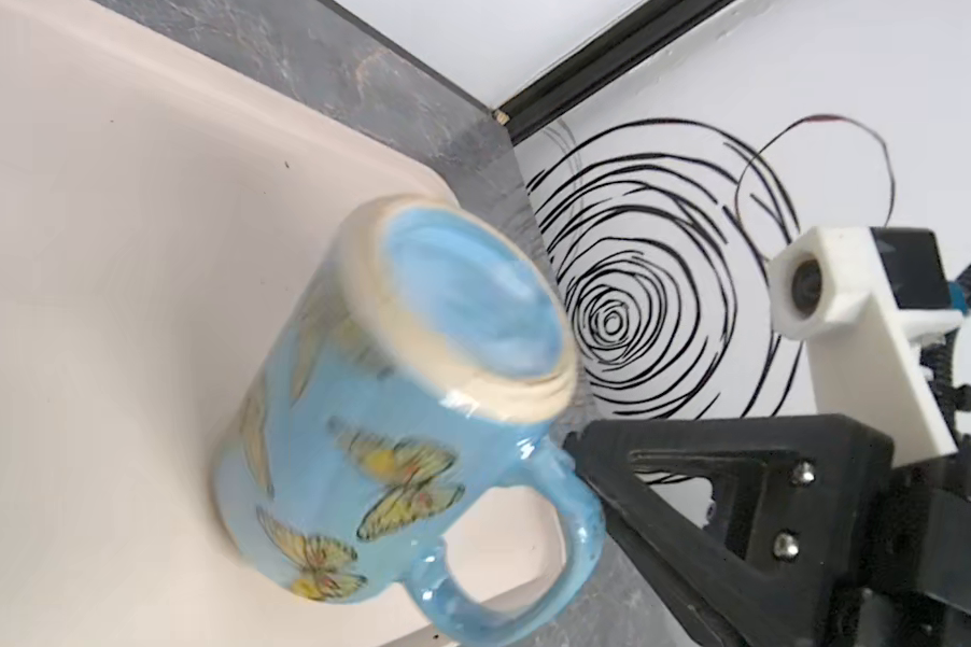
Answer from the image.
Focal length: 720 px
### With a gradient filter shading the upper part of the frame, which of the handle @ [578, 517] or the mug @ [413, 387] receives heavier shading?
the mug

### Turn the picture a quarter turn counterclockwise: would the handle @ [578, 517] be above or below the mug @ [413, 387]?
above

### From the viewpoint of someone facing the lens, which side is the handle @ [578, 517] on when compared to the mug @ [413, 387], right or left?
left

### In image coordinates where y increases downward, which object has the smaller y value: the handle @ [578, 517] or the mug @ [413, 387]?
the mug

